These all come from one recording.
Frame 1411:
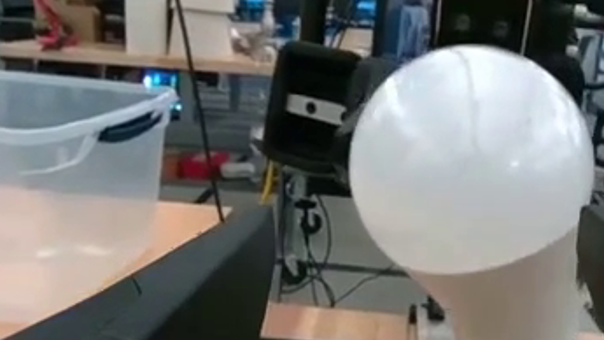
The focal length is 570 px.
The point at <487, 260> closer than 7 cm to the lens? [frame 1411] No.
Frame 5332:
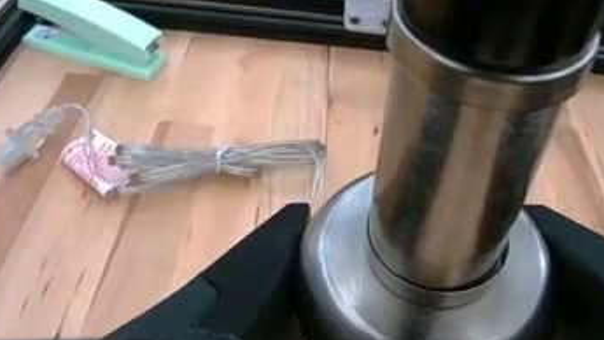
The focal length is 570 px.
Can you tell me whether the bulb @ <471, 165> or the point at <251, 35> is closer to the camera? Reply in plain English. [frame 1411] Of the two, the bulb @ <471, 165> and the point at <251, 35>, the one nearest the camera is the bulb @ <471, 165>.
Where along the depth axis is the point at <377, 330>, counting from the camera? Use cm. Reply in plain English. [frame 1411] In camera coordinates, the point at <377, 330> has a depth of 77.8 cm.
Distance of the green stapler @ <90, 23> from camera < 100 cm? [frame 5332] Yes.
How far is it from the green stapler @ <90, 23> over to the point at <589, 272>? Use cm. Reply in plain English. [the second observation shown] From the green stapler @ <90, 23> to the point at <589, 272> it is 41.1 cm.
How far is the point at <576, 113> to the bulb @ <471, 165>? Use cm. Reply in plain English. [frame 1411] The 3D distance between the point at <576, 113> and the bulb @ <471, 165> comes to 3.3 cm.
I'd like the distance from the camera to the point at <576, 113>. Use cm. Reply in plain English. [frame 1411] The point at <576, 113> has a depth from the camera of 12.9 cm.
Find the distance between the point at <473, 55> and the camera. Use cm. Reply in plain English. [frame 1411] In camera coordinates, the point at <473, 55> has a depth of 13.3 cm.
